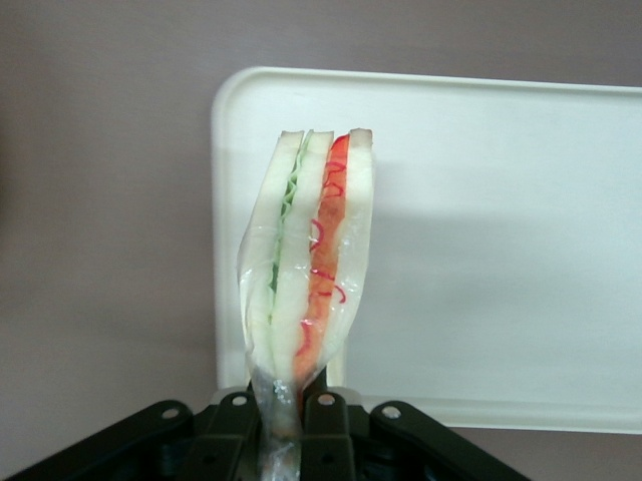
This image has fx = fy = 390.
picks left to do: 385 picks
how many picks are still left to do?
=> there are 385 picks left to do.
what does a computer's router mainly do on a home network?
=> passes data between devices and the internet
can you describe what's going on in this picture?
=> a black gripper is at the bottom of the view with a plastic-wrapped sandwich wedge standing up between its jaws. behind it there's a shallow white tray with nothing else visible in it, sitting on a plain grey-brown surface.
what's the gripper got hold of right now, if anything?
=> it looks to be holding a sandwich wedge by its clear plastic wrapping.
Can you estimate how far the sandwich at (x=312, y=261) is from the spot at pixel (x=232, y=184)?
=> 6.1 inches
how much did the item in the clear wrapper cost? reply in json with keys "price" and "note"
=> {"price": null, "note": "can't tell the price from the photo"}
